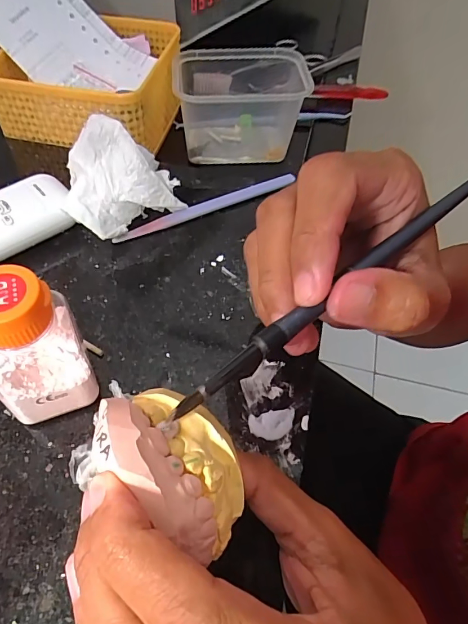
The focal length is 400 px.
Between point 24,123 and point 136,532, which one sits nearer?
point 136,532

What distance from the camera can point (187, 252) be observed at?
0.869 ft

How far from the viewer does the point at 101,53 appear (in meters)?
0.366

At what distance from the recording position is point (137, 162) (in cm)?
25.2

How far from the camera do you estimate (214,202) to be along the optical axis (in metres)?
0.292

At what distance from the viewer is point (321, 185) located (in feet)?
0.468

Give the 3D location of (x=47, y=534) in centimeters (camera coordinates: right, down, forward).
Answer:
(-8.0, 9.5, 15.2)

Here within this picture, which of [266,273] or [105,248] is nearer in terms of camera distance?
[266,273]

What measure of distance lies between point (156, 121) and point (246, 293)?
19.4 cm

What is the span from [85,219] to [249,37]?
388mm

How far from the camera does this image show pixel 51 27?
350 millimetres

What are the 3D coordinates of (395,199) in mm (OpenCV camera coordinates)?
(58, -40, 165)

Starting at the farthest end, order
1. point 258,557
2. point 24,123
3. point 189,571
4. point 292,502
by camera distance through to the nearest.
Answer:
point 24,123, point 258,557, point 292,502, point 189,571

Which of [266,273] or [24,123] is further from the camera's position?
[24,123]

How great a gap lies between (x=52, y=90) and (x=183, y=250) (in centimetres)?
16.1

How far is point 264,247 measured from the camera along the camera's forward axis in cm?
15.5

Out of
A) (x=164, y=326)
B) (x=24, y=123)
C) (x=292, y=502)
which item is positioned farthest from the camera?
(x=24, y=123)

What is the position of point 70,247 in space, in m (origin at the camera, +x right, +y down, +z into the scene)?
(-0.110, -0.040, 0.259)

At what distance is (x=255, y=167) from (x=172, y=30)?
14.1 centimetres

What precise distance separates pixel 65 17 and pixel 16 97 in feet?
0.324

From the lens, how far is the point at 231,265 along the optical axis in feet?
0.856

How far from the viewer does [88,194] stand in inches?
9.70

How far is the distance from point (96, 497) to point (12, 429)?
4.32 inches
